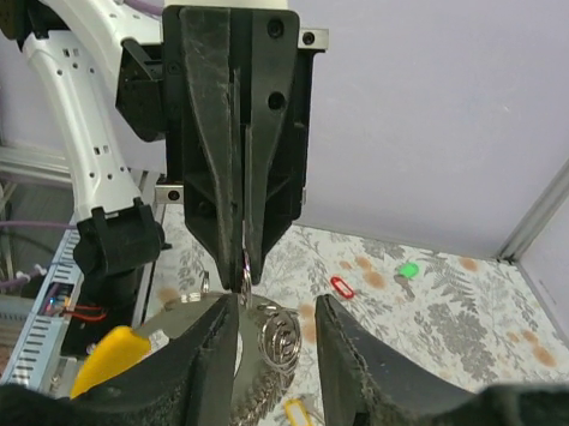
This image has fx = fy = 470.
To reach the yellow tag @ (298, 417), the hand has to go right.
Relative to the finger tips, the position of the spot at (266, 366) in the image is lower.
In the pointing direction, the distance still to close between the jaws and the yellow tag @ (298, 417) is 4.7 inches.
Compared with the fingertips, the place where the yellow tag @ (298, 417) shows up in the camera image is lower.
